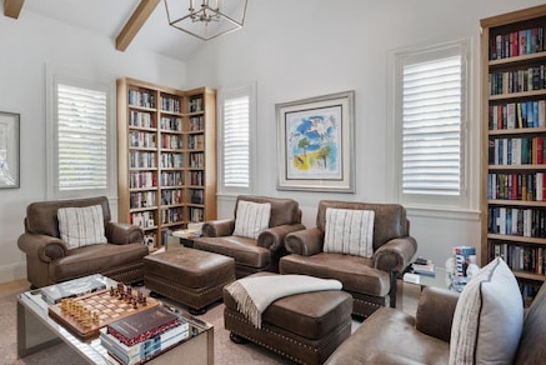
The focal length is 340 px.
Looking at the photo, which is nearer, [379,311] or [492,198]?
[379,311]

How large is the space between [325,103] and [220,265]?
2273 millimetres

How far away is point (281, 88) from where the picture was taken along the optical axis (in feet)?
14.6

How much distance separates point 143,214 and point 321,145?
2.66 meters

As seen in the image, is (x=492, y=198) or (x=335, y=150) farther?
(x=335, y=150)

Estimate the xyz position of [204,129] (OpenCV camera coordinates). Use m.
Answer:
(-1.06, -0.81, 4.97)

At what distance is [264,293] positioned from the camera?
2.22 m

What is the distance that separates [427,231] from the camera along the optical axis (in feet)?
11.9

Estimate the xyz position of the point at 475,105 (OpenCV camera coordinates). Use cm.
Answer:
(180, -71, 333)

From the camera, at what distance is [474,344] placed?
48.5 inches

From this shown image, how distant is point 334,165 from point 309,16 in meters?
1.85

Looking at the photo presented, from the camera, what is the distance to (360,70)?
12.7ft

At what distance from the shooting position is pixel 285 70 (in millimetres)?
4396

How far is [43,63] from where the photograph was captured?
363cm

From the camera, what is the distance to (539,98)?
9.86 feet

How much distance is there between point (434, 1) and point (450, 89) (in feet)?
2.88

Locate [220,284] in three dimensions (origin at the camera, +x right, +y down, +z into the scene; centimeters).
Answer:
(-48, 90, 300)

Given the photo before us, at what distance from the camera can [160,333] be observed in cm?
162

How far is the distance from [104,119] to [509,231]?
178 inches

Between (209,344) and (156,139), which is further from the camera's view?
(156,139)

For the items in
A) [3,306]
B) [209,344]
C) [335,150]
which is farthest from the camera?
[335,150]

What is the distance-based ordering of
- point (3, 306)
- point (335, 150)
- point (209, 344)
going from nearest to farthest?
point (209, 344), point (3, 306), point (335, 150)

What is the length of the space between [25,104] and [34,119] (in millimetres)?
186
